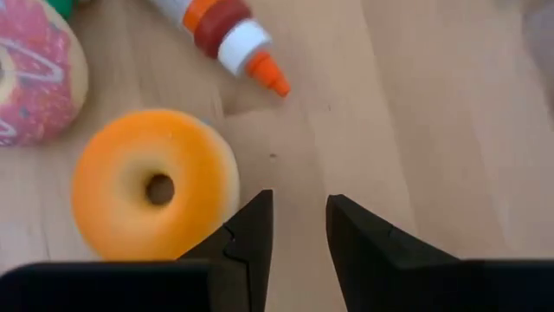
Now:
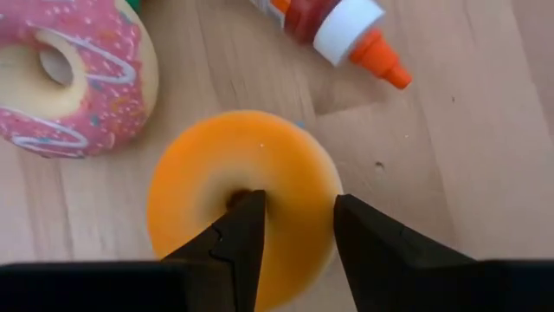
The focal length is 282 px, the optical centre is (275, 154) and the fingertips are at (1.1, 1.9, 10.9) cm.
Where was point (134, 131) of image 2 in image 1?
[63, 124]
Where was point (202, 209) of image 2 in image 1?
[121, 192]
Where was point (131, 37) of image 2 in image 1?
[60, 43]
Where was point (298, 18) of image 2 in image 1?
[204, 38]
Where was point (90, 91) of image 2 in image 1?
[19, 86]
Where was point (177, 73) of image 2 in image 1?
[107, 75]
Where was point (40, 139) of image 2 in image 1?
out of view
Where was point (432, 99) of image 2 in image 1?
[313, 106]
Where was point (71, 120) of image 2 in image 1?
[1, 111]
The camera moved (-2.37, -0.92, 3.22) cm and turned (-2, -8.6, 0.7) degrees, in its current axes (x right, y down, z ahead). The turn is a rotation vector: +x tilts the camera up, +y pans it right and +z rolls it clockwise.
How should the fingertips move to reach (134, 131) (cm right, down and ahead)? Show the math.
Match in image 1: (63, 124)
Lens distortion: small, but there's too little parallax to triangulate reliably
Depth ~ 12.8 cm
Right of the camera = (x - centre x) * depth / focal length = (134 - 275) * 12.8 / 282 = -6.4 cm
Down from the camera = (y - centre y) * depth / focal length = (131 - 154) * 12.8 / 282 = -1.0 cm
Offset = (right, down, depth) - fingertips = (-6.4, -1.0, 12.8) - (1.1, 1.9, 10.9) = (-7.5, -2.9, 1.9) cm
If I closed now, would that point be between the fingertips? no
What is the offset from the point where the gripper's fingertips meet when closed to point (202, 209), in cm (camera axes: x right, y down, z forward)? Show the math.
Match in image 1: (121, 192)
Lens distortion: small
Corrected for the turn = (121, 192) rotated by (2, 8.6, -0.7) degrees = (173, 181)
Shift in x = 173 - 202 = -29 px
Pixels from centre = 173 - 275 = -102 px
Depth = (focal length * move right - pixels from centre * move ahead) / shift = (282 * (-2.37) - (-102) * 3.22) / (-29) = (-668.34 - (-328.44)) / (-29) = -339.9 / (-29) = 11.7 cm
Right of the camera = (x - centre x) * depth / focal length = (202 - 275) * 11.7 / 282 = -3.0 cm
Down from the camera = (y - centre y) * depth / focal length = (209 - 154) * 11.7 / 282 = 2.3 cm
Offset = (right, down, depth) - fingertips = (-3.0, 2.3, 11.7) - (1.1, 1.9, 10.9) = (-4.1, 0.4, 0.8) cm
If I closed now, would that point be between the fingertips? maybe
